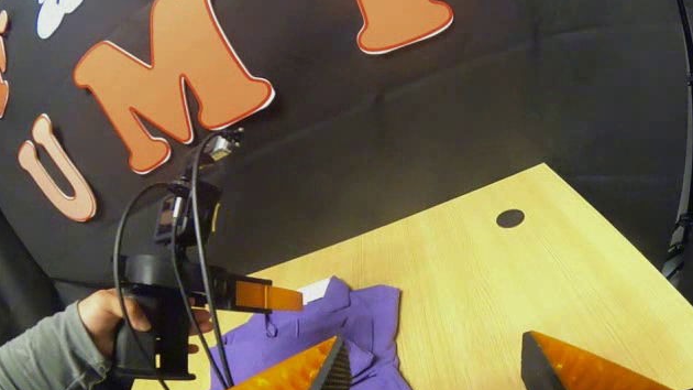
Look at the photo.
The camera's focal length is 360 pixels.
From where the picture was taken, the point at (543, 270) is about 44.9 centimeters away.
Of the point at (139, 332) and the point at (569, 83), the one in front from the camera's view is the point at (139, 332).
The point at (162, 347) is at a depth of 26.4 centimeters.
The photo places the point at (426, 40) at a depth of 50.1 centimeters.
Ranking the point at (655, 154) and the point at (138, 307) by depth, the farther comes out as the point at (655, 154).
The actual distance between the point at (655, 154) and the point at (138, 307) is close to 90.9 centimeters.
The distance from the point at (139, 332) to the point at (543, 270) is 51.5 centimeters.
